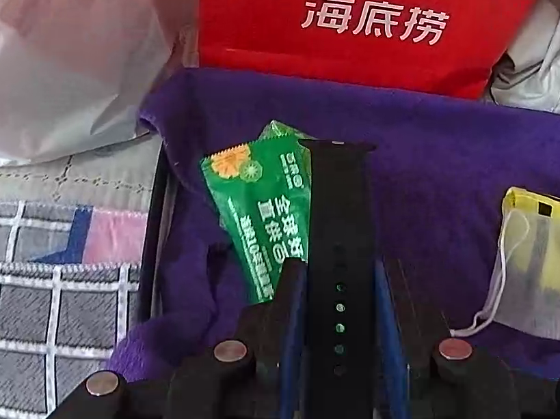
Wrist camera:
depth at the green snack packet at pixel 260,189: 22 cm
